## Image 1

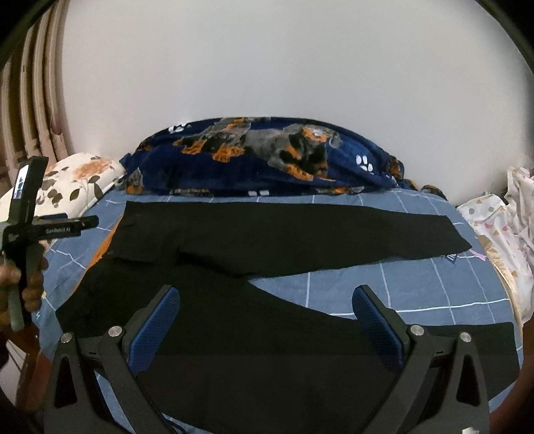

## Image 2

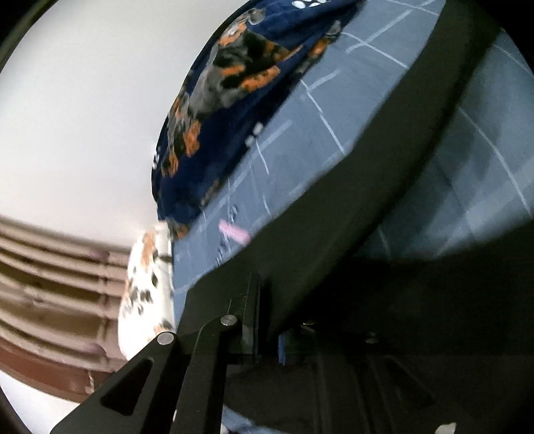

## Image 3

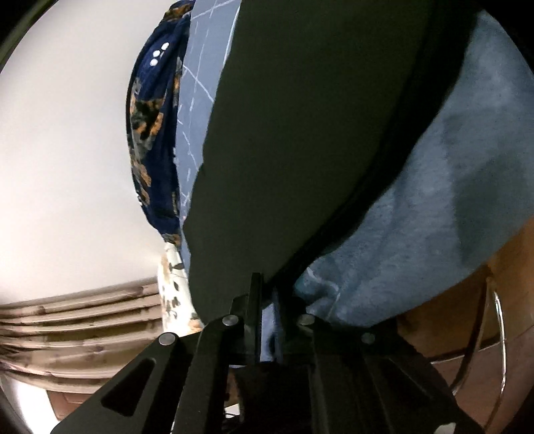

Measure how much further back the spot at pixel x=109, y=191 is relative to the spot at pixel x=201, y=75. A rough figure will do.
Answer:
452 mm
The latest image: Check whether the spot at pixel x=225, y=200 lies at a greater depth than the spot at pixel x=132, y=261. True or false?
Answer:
False
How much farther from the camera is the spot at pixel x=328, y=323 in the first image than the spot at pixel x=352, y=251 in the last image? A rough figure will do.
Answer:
144 mm
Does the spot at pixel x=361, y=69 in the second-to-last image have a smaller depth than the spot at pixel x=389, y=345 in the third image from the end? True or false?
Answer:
False
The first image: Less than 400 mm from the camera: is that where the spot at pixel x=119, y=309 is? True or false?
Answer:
True
